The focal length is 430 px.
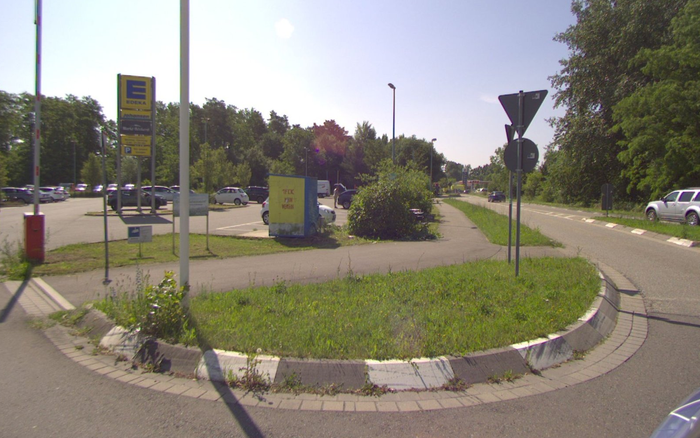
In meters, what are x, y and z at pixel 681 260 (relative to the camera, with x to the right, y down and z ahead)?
(7.80, 0.93, 10.59)

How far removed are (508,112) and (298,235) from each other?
8.82 metres

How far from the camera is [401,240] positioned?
617 inches

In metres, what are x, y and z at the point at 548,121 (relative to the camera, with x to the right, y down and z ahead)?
(18.11, -8.61, 40.01)

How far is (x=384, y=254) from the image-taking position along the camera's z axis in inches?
467

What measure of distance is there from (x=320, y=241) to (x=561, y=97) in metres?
38.4

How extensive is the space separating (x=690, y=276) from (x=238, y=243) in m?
11.2

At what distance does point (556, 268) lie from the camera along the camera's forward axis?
27.3ft

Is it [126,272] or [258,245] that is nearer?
[126,272]

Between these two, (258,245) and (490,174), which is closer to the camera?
(258,245)

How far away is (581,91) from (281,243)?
41998mm

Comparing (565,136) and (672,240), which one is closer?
(672,240)

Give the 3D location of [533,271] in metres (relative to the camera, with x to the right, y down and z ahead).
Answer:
(3.33, 0.91, 8.09)

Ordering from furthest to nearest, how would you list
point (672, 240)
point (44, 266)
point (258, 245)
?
point (672, 240) > point (258, 245) > point (44, 266)

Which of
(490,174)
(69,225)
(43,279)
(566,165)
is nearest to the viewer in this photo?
(43,279)

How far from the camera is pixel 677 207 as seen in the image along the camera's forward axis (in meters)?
20.9

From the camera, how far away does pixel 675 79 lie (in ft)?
94.6

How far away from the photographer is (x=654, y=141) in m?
32.3

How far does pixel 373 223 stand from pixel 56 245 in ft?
34.5

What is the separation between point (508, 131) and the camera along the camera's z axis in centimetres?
911

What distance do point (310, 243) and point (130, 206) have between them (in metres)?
22.5

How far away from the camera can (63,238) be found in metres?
14.3

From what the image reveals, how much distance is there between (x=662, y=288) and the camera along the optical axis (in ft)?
24.8
